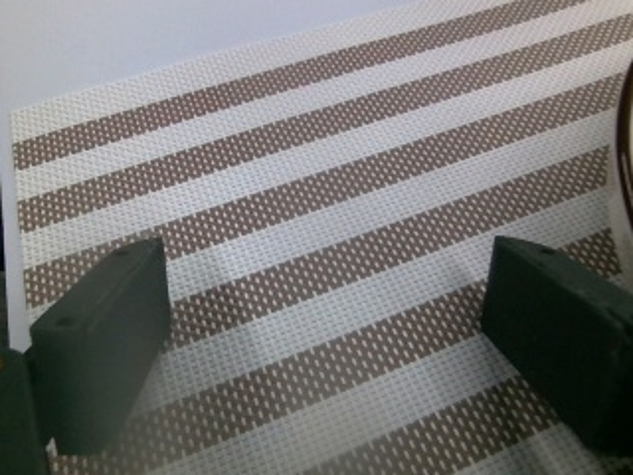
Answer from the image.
If I drew a straight line from the surface at <436, 343> to the placemat at <315, 198>, how long would it be? Roughly is fine.
Answer: roughly 5 cm
How much further away from here is the surface at <135, 149> than the surface at <66, 380>? Roughly is fine.
Answer: roughly 7 cm
I'd like the distance from the camera to the surface at <452, 171>. Roughly is fine.
Answer: roughly 13 cm
Does the camera see the surface at <554, 355> from a shorter distance than the placemat at <315, 198>?
Answer: yes
What depth would a depth sensor at the camera report for the surface at <554, 377>? Roughly is fine.
Answer: roughly 7 cm
What's the as-the-crow-flies distance from the surface at <135, 149> to the surface at <548, 434>? Roughly is fine.
Answer: roughly 13 cm
Find out if the surface at <548, 434> is farther than 5 cm from the camera
Answer: yes
Between the surface at <554, 377> and the surface at <66, 380>, how far is it? Roughly is fine.
Answer: roughly 8 cm
